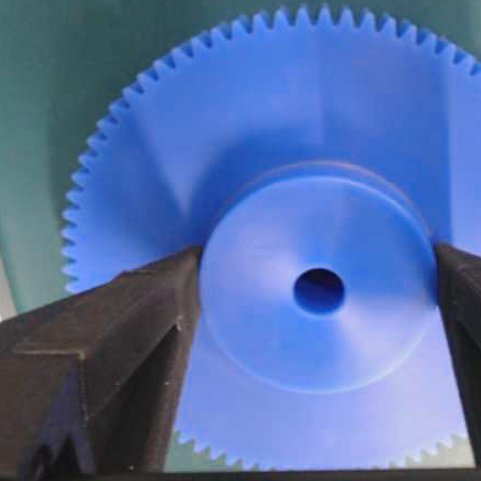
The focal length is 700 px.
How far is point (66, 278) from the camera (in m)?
0.187
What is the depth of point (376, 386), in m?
0.180
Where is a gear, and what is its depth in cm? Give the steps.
Pixel: (310, 149)
Edge pixels: (181, 431), (440, 38)
Apparent span = √((440 − 181)² + (431 − 38)²) = 471 px
Actual span ≈ 11.9 cm
Distance = focal length × actual span / apparent span = 700 × 11.9 / 471 = 17.7 cm
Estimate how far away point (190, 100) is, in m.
0.157
